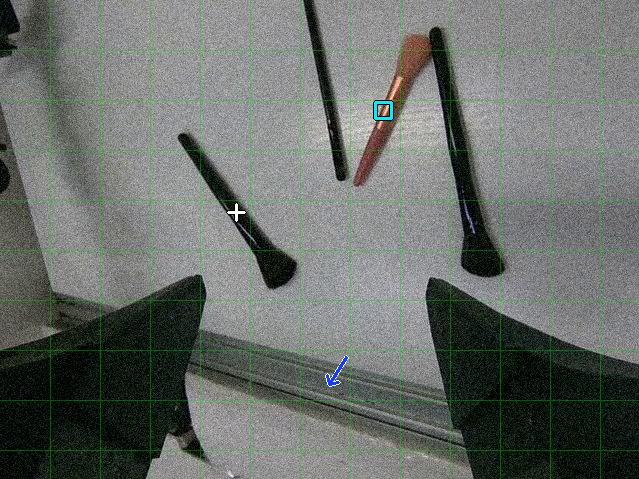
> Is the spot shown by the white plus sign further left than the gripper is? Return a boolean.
true
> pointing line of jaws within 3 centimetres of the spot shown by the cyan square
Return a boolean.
false
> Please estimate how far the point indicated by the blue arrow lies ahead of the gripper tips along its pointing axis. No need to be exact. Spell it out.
six centimetres
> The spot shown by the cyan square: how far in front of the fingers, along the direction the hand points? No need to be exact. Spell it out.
eighteen centimetres
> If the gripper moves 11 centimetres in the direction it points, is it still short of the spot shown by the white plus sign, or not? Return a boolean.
true
